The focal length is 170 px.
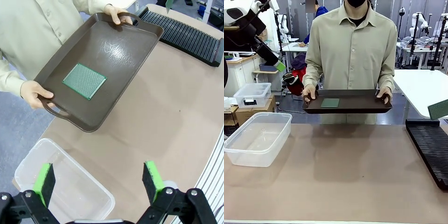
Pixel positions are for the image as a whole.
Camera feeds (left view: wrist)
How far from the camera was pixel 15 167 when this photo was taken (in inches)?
57.29

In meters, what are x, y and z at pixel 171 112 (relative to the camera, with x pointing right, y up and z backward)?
(0.222, 0.000, -0.603)

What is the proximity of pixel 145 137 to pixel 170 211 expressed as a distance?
0.499 metres

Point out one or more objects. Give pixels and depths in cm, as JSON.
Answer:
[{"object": "tray", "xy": [136, 42], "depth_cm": 51.3}]

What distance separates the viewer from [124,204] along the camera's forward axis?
51.1 centimetres

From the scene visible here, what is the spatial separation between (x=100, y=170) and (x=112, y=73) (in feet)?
1.084

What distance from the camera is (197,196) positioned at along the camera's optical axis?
0.291ft

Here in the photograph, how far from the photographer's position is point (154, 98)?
0.630 metres

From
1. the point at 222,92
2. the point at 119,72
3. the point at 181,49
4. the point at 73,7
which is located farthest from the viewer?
the point at 181,49

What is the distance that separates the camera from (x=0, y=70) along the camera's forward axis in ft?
1.545

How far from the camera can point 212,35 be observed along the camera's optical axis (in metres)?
0.700

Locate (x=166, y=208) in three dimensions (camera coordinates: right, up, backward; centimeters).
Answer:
(3.3, -5.6, -8.4)

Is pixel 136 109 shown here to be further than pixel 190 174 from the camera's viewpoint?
Yes

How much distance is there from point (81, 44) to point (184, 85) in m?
0.428

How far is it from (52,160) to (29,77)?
1.142ft

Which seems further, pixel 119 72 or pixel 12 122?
pixel 12 122

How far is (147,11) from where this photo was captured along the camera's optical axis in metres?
0.790

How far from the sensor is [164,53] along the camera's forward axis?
698 millimetres
